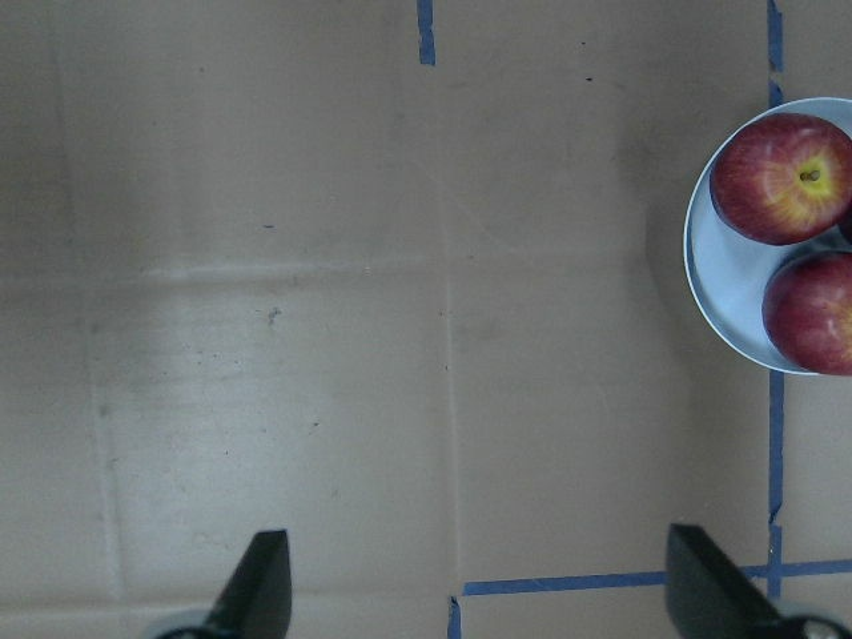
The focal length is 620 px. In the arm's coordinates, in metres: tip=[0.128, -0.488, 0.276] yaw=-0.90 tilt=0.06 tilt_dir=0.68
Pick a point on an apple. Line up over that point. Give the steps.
Apple: pixel (782, 173)
Going straight down, the gripper lands at: (448, 388)
Error right in the image: about 0.190 m
Error up in the image: about 0.132 m
Image right, in the arm's axes = (cos(yaw), sin(yaw)) = (cos(-0.90), sin(-0.90)) = (0.622, -0.783)
Image up, in the arm's axes = (-sin(yaw), cos(yaw)) = (0.783, 0.622)
Move = error right * image right + error up * image up = 0.190 * (0.622, -0.783) + 0.132 * (0.783, 0.622) = (0.222, -0.067) m
Goal = tip + move = (0.128, -0.488) + (0.222, -0.067) = (0.350, -0.555) m
Distance to move = sqrt(0.222^2 + (-0.067)^2) = 0.232 m
Lined up before moving (within 0.02 m)? 0.232 >= 0.02, so no
